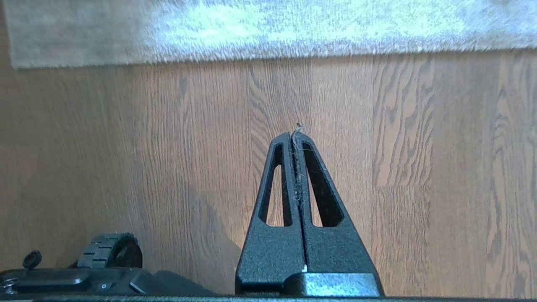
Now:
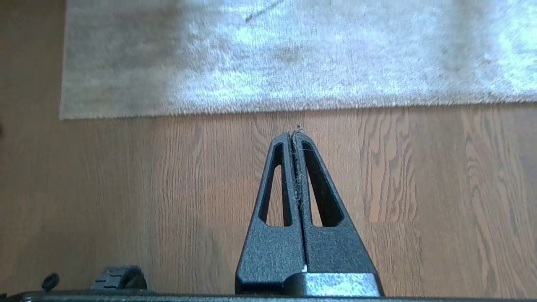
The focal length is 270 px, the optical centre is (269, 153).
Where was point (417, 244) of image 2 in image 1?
[426, 209]
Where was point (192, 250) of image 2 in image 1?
[186, 214]
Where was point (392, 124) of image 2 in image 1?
[415, 74]
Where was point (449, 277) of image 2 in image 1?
[455, 241]
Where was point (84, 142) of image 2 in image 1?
[49, 96]
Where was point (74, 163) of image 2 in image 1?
[43, 121]
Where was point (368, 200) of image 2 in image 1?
[378, 163]
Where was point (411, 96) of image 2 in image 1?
[442, 39]
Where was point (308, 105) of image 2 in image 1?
[315, 51]
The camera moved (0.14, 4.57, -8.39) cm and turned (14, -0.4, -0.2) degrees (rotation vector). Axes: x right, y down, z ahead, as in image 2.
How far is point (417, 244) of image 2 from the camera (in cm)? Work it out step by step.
Same point in image 1: (426, 209)
Lens distortion: small
Without the rotation = (426, 209) rotated by (-14, 0.4, 0.2) degrees = (442, 284)
Parallax in y = 284 − 244 = 40 px
Pixels from centre = 284 − 153 = 131 px
Depth = (focal length × move down − pixels from centre × move ahead) / parallax = (270 × 4.57 − 131 × (-8.39)) / 40 = (1233.9 − (-1099.09)) / 40 = 2332.99 / 40 = 58.3 cm
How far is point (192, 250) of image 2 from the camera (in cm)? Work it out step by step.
Same point in image 1: (186, 214)
Lens distortion: small
Without the rotation = (186, 214) rotated by (-14, 0.4, 0.2) degrees = (180, 288)
Parallax in y = 288 − 250 = 38 px
Pixels from centre = 288 − 153 = 135 px
Depth = (focal length × move down − pixels from centre × move ahead) / parallax = (270 × 4.57 − 135 × (-8.39)) / 38 = (1233.9 − (-1132.65)) / 38 = 2366.55 / 38 = 62.3 cm
